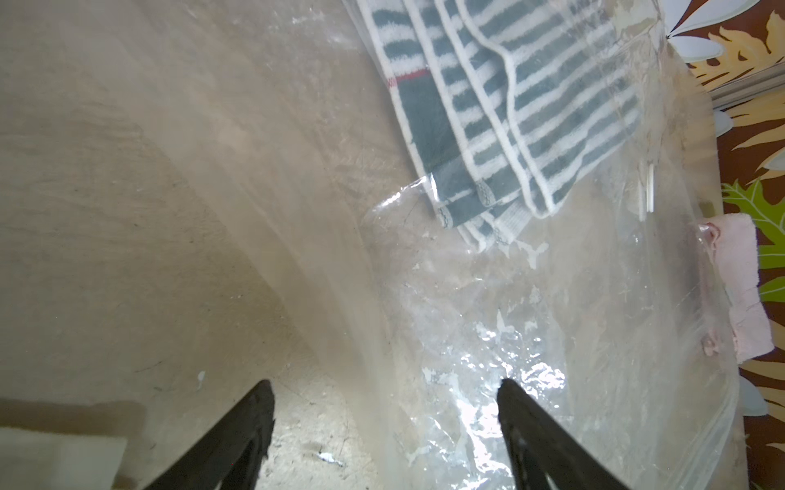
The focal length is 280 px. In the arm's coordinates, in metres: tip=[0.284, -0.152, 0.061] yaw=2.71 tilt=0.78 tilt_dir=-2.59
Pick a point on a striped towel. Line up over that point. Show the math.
Striped towel: pixel (513, 94)
Where the gripper would land: (341, 361)
Error right in the picture: about 0.095 m
Error up in the picture: about 0.146 m
Picture right, in the arm's axes = (cos(yaw), sin(yaw)) = (cos(2.71), sin(2.71)) = (-0.908, 0.418)
Picture up, in the arm's axes = (-sin(yaw), cos(yaw)) = (-0.418, -0.908)
Move = error right * picture right + error up * picture up = 0.095 * (-0.908, 0.418) + 0.146 * (-0.418, -0.908) = (-0.147, -0.093) m
New position = tip + move = (0.284, -0.152) + (-0.147, -0.093) = (0.137, -0.245) m
Length of the move = sqrt((-0.147)^2 + (-0.093)^2) = 0.174 m
Lined up to begin with (within 0.02 m)? 0.174 >= 0.02, so no
